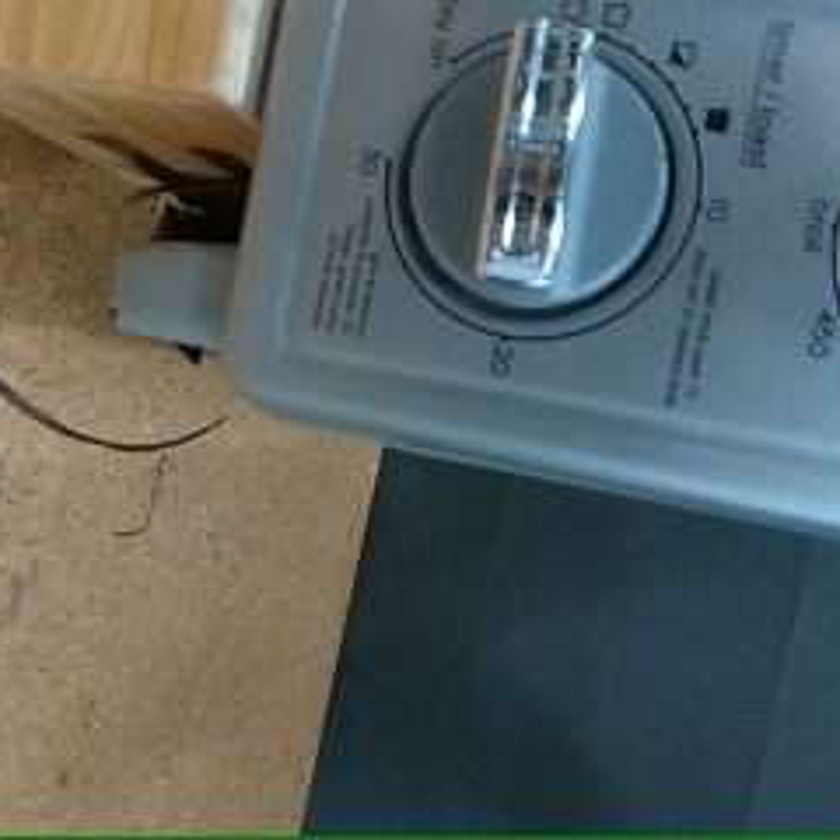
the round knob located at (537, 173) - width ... 3.5 centimetres
